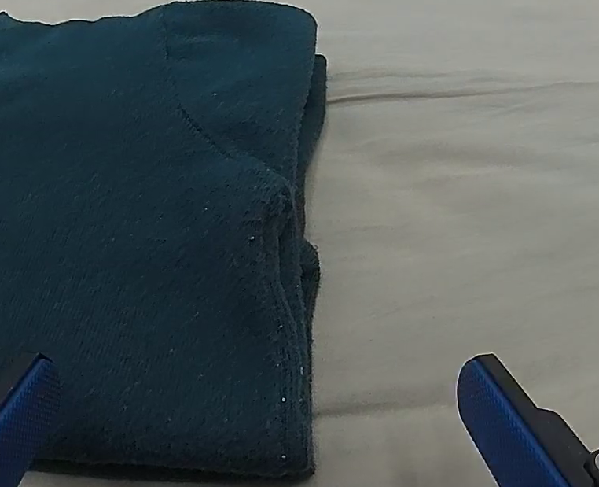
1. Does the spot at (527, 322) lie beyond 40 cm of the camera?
no
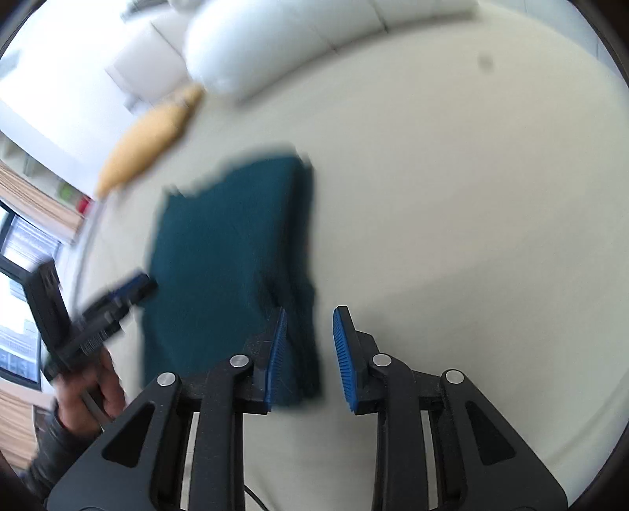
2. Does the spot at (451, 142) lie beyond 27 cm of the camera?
no
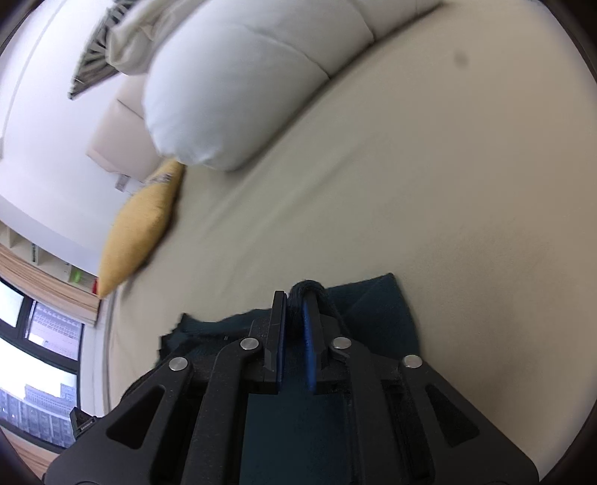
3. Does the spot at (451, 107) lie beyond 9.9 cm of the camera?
yes
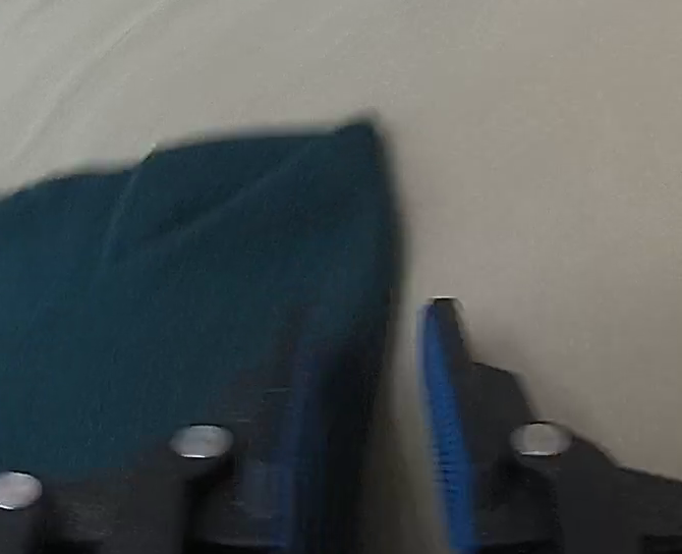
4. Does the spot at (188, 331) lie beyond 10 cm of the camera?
yes
